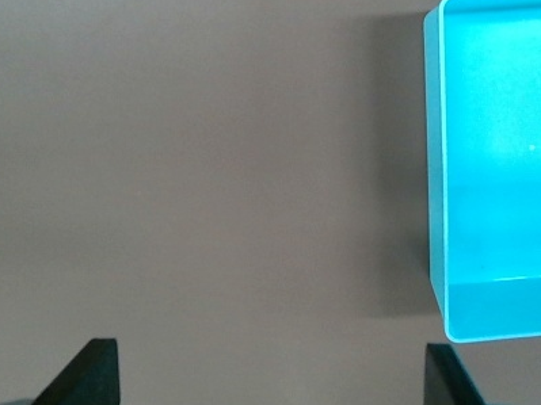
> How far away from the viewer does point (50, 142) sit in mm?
Approx. 569 mm.
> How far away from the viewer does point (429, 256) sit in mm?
Approx. 581 mm.
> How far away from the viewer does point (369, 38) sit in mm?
Approx. 518 mm.
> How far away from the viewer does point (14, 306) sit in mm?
Approx. 627 mm.
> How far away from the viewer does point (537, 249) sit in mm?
Approx. 571 mm.
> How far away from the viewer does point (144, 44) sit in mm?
Approx. 533 mm.
